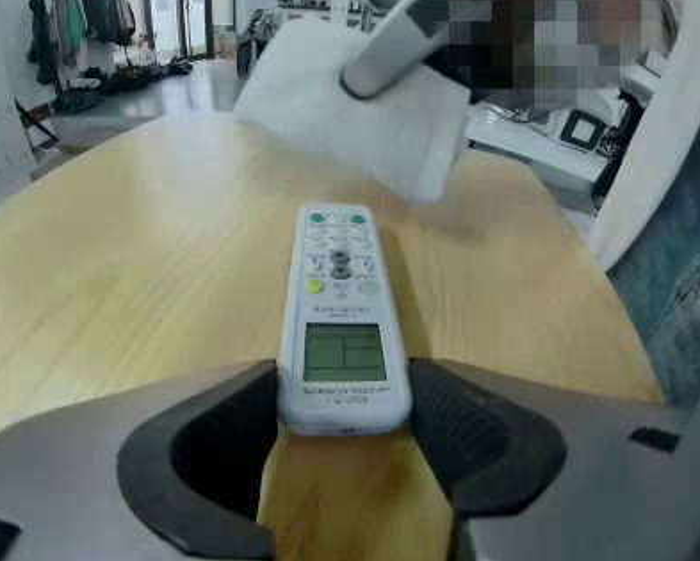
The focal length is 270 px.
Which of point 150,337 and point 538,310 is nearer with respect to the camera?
point 150,337

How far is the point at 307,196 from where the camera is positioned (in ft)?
0.69

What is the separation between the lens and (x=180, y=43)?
9.443 ft

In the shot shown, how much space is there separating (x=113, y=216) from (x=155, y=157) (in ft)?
0.39

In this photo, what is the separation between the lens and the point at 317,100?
12.9 cm

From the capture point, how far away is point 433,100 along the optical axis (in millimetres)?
133

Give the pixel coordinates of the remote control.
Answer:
(341, 317)

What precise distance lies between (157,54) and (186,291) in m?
4.97

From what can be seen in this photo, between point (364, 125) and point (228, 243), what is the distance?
0.11 m

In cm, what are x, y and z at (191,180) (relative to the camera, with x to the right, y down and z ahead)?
(-14.6, -8.8, 21.1)

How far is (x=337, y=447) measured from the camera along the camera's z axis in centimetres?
9.9

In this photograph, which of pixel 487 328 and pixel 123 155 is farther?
pixel 123 155

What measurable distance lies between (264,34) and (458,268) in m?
3.33

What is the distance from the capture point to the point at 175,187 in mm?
202

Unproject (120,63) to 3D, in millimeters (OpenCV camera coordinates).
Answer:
(-2855, -2545, 1955)

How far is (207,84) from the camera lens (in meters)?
2.12

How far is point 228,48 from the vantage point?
3811 millimetres

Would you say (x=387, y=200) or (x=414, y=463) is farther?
(x=387, y=200)
